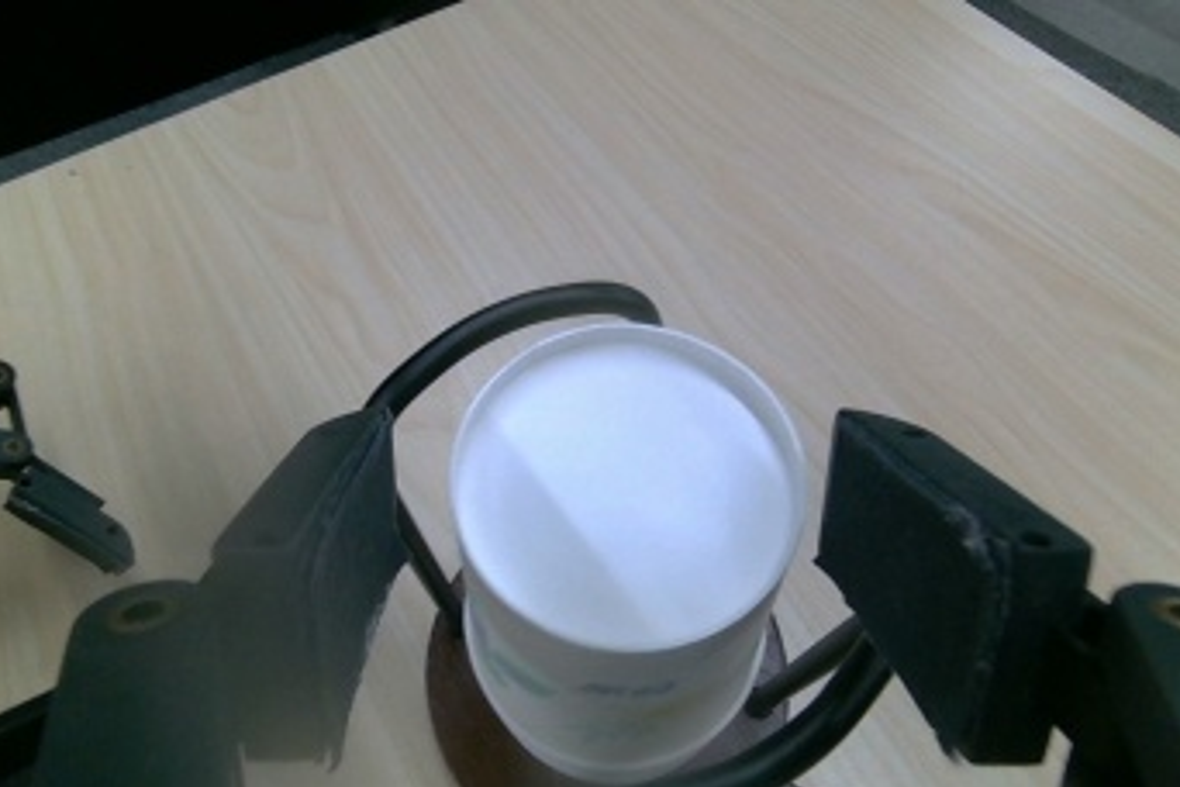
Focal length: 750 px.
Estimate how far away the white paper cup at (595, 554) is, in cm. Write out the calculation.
Actual span ≈ 4.8 cm
Edge pixels: (464, 554), (791, 554)
Span in the image = 791 − 464 = 327 px
Distance from the camera = focal length × actual span / span in the image = 750 × 4.8 / 327 = 11.0 cm
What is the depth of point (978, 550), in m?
0.070
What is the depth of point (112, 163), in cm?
36.4
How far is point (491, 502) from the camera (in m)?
0.117
